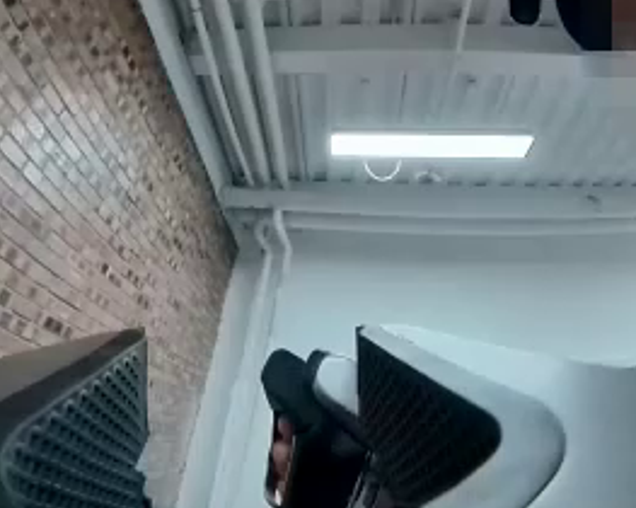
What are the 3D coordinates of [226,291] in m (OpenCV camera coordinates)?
(-0.794, 0.349, 3.226)

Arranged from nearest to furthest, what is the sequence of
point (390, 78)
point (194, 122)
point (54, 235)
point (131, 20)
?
point (54, 235)
point (131, 20)
point (194, 122)
point (390, 78)

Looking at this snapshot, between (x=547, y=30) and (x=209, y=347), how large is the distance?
3297mm

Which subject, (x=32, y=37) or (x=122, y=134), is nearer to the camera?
(x=32, y=37)

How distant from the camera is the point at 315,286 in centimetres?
317.2

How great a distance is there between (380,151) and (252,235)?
1680 mm

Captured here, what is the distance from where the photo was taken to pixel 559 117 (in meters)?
2.466

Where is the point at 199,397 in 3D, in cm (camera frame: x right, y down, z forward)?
(-87.8, 116.2, 282.2)

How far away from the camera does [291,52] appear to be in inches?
73.11

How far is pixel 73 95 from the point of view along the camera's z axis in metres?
1.012

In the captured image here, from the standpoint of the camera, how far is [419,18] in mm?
1849

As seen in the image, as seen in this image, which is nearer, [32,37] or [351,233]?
[32,37]

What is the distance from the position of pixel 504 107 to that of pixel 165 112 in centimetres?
232.4

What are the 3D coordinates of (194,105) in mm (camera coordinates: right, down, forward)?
(-754, -898, 2023)

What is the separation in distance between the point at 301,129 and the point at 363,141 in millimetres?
919

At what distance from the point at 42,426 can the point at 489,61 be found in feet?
7.835

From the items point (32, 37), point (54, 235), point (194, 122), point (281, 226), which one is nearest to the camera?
point (32, 37)

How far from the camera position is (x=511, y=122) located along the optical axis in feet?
8.373

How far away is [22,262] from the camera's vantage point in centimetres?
94.8

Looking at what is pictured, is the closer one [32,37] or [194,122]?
[32,37]

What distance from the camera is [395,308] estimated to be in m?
3.123

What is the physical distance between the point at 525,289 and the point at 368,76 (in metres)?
2.305

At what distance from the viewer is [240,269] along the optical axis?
335.1 cm
